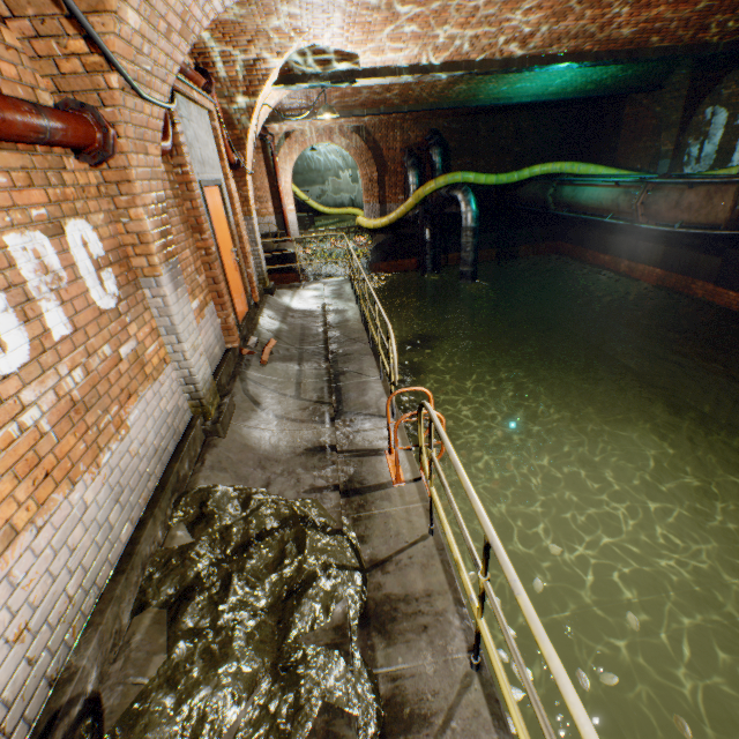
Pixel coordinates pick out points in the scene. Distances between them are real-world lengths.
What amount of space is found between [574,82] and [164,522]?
1478cm

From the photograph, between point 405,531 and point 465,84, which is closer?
point 405,531

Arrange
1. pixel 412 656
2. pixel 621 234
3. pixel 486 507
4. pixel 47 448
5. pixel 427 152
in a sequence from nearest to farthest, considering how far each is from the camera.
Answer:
pixel 47 448 < pixel 412 656 < pixel 486 507 < pixel 621 234 < pixel 427 152

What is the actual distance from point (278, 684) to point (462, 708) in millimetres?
1099

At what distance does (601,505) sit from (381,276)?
11.1 meters

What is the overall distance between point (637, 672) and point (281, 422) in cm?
774

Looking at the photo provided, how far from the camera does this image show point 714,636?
686cm

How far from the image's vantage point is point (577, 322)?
16.0 meters

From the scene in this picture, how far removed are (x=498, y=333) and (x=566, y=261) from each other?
4162mm

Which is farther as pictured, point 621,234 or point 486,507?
point 621,234

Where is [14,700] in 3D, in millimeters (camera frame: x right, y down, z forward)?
(-1585, 1477, 1649)

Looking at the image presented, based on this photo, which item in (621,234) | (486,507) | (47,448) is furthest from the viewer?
(621,234)

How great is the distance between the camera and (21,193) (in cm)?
207

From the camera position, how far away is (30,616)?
178 centimetres

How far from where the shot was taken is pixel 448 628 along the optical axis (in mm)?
2570

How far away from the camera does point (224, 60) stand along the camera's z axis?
5.79 metres

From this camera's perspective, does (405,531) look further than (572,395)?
No

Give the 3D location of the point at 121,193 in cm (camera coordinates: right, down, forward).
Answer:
(-193, -137, 288)

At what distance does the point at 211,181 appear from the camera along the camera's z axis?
216 inches

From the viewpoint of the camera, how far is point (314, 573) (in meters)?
2.73

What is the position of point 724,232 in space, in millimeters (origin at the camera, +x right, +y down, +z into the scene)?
(8010, -3087, 8336)

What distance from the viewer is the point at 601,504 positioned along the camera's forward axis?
31.8 ft

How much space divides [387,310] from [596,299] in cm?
851
